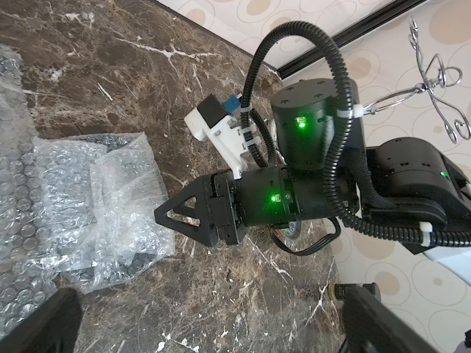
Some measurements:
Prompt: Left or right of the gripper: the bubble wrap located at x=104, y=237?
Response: left

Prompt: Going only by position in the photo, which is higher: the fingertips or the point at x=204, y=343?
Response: the fingertips

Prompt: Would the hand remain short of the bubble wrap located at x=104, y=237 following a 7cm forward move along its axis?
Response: yes

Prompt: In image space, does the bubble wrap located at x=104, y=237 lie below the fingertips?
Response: no

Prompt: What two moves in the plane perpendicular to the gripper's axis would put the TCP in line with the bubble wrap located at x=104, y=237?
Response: left 10.3cm and down 10.4cm

